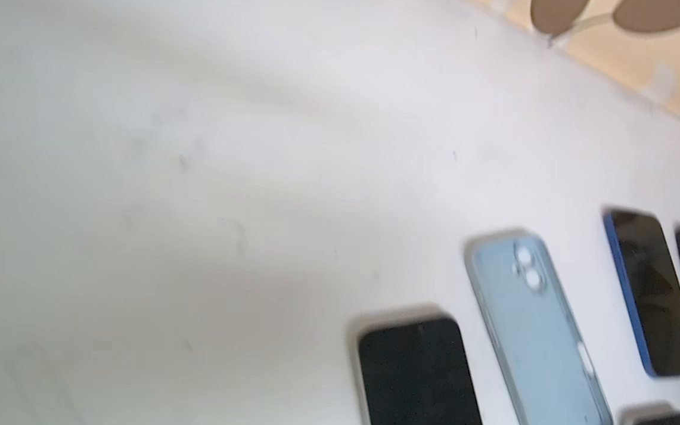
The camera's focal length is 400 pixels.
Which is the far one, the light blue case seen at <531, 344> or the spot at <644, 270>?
the spot at <644, 270>
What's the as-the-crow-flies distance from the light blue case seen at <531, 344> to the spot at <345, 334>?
13.8 cm
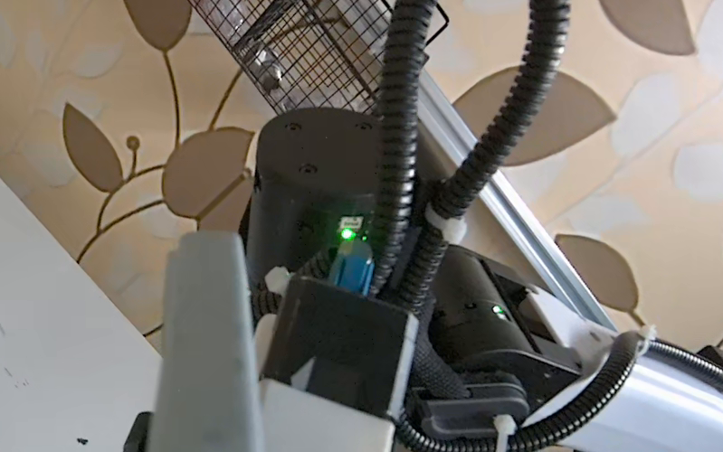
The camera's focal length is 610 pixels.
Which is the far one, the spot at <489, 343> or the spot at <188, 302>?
the spot at <489, 343>
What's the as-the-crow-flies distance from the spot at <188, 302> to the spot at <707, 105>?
71.1 cm
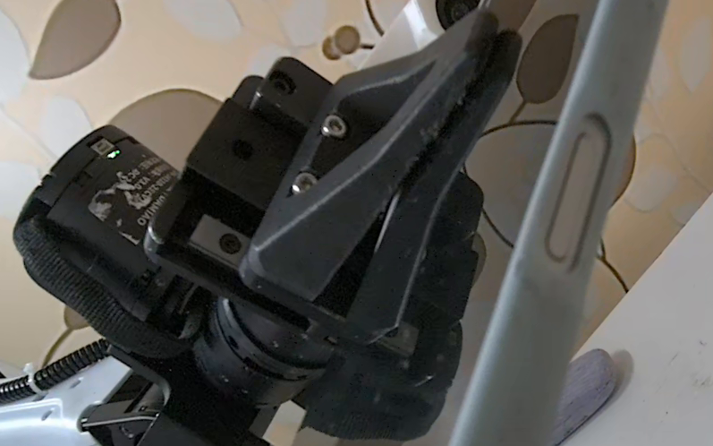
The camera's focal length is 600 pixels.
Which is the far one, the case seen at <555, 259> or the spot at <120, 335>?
the spot at <120, 335>
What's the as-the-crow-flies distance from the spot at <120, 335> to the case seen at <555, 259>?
24.3 cm
